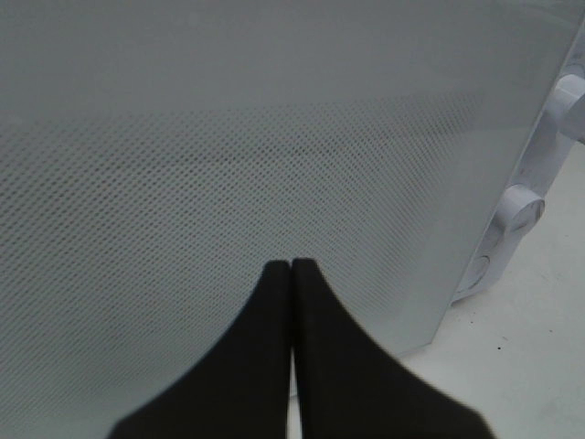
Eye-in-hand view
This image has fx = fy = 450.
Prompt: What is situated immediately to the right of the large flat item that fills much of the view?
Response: Pale grey parts with rounded ends are next to its right edge.

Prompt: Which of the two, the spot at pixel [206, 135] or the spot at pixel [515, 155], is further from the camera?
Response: the spot at pixel [515, 155]

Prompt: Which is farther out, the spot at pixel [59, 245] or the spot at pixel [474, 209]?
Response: the spot at pixel [474, 209]

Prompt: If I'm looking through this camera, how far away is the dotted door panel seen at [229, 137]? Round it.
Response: 16 cm

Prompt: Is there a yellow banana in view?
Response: No, there is no yellow banana in view.

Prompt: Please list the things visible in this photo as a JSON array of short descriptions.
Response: ["grey panel with a dotted pattern", "dark pointed gripper at the bottom edge", "pale grey parts with rounded ends", "light-coloured surface"]

